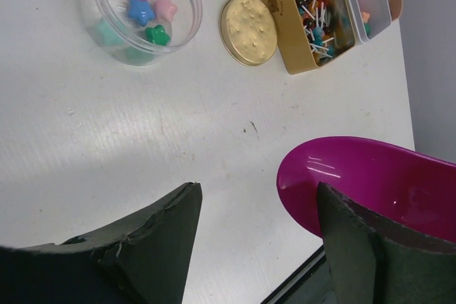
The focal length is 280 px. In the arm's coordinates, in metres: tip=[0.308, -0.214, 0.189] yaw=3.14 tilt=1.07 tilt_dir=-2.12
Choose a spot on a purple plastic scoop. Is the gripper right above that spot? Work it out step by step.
Purple plastic scoop: pixel (421, 190)
Where the gripper would land: (142, 170)
Error right in the picture ≈ 0.068 m
Error up in the picture ≈ -0.001 m
Picture right, in the arm's axes = (cos(yaw), sin(yaw)) = (cos(3.14), sin(3.14)) = (-1.000, 0.002)
Picture up, in the arm's axes = (-sin(yaw), cos(yaw)) = (-0.002, -1.000)
Move = error right * picture right + error up * picture up = 0.068 * (-1.000, 0.002) + (-0.001) * (-0.002, -1.000) = (-0.068, 0.001) m
Goal = tip + move = (0.308, -0.214) + (-0.068, 0.001) = (0.240, -0.213) m
Length of the move = sqrt((-0.068)^2 + 0.001^2) = 0.068 m
Lined up (within 0.02 m)? 0.068 >= 0.02, so no
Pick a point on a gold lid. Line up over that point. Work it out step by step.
Gold lid: pixel (247, 25)
Where the gripper would land: (142, 170)
Error right in the picture ≈ 0.118 m
Error up in the picture ≈ 0.171 m
Picture right, in the arm's axes = (cos(yaw), sin(yaw)) = (cos(3.14), sin(3.14)) = (-1.000, 0.002)
Picture up, in the arm's axes = (-sin(yaw), cos(yaw)) = (-0.002, -1.000)
Move = error right * picture right + error up * picture up = 0.118 * (-1.000, 0.002) + 0.171 * (-0.002, -1.000) = (-0.118, -0.171) m
Goal = tip + move = (0.308, -0.214) + (-0.118, -0.171) = (0.190, -0.385) m
Length of the move = sqrt((-0.118)^2 + (-0.171)^2) = 0.208 m
Lined up already (within 0.02 m)? 0.208 >= 0.02, so no
